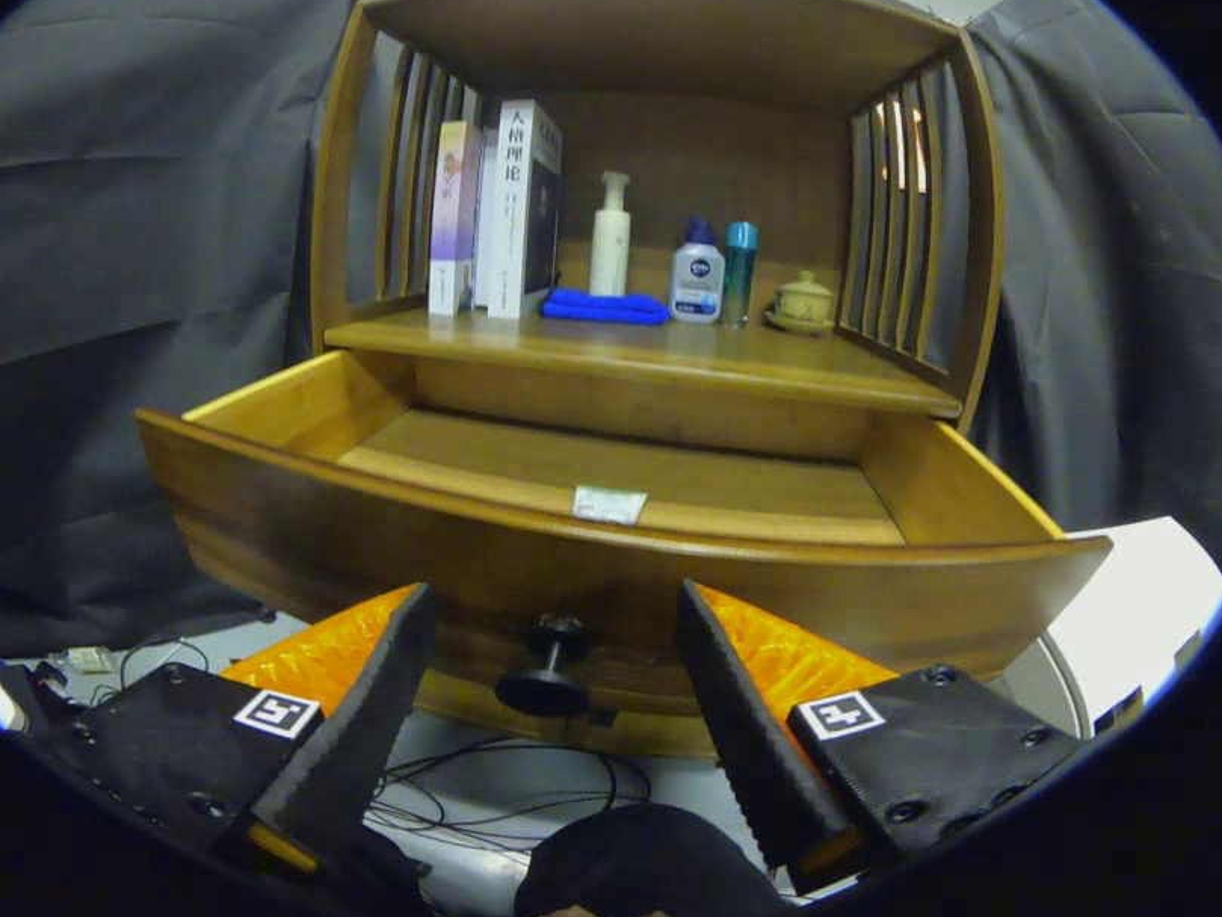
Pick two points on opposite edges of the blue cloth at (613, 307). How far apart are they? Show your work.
True size ≈ 13.0 cm
Edge pixels: (545, 302), (667, 312)
Size in the image = √((667 − 545)² + (312 − 302)²) = 122 px
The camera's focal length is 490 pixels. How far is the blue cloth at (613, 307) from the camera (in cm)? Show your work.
Depth = focal length × true size ÷ size in the image = 490 × 13.0 ÷ 122 = 52.2 cm
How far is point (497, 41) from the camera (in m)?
0.403
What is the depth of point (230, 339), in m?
0.750
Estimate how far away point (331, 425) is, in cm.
37.6
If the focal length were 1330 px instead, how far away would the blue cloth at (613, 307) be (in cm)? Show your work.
Depth = focal length × true size ÷ size in the image = 1330 × 13.0 ÷ 122 = 141.7 cm
